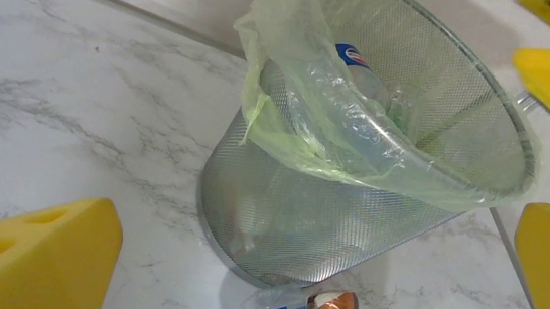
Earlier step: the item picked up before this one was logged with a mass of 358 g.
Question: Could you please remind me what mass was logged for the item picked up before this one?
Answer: The logged mass was 358 g.

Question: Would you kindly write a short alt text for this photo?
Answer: A silver mesh wastebasket with a thin green liner stands on a marbled floor between yellow gripper fingers.

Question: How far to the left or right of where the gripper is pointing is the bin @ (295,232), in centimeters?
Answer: 2.1 cm to the left, more or less.

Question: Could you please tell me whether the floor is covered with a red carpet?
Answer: No, the floor is a pale surface with grey marbling.

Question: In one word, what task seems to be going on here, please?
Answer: Cleaning

